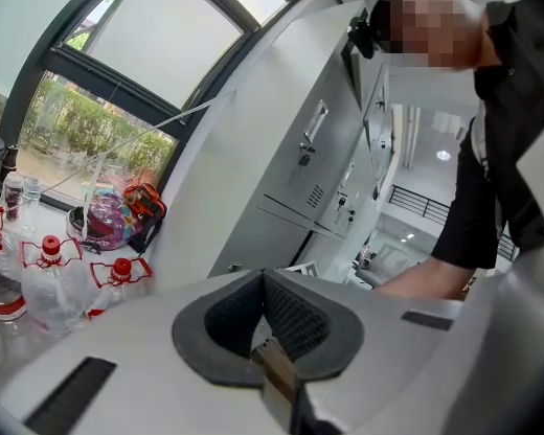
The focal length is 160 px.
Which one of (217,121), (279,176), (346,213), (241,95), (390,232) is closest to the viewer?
(279,176)

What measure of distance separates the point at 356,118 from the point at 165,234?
32.77 inches

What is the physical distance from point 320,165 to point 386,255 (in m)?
2.133

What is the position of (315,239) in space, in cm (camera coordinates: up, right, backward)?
(-8.8, 16.7, -60.2)

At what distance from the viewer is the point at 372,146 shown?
2.247ft

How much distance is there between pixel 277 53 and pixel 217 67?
1.568 ft

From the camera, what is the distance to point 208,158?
18.74 inches

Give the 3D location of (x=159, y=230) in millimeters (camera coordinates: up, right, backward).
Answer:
(-69, -486, -597)

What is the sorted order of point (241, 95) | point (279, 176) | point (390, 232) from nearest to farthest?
point (279, 176) → point (241, 95) → point (390, 232)

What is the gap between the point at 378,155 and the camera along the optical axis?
83.0cm

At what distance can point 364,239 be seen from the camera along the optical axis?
1.346 m

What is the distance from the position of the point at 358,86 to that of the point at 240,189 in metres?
0.498

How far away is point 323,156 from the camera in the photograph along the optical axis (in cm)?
41.5

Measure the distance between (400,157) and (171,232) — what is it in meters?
7.397

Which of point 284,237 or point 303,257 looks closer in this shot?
point 284,237

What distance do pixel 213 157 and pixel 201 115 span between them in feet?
1.528

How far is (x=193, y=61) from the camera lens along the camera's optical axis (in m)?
0.572

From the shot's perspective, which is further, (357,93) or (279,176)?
(357,93)

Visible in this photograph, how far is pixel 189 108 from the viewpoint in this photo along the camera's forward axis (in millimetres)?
656

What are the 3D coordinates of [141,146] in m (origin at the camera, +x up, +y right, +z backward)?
(0.358, -0.696, -0.630)

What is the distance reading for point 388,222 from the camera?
5794 mm

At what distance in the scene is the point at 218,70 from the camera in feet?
2.056

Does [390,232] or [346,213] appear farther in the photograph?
[390,232]
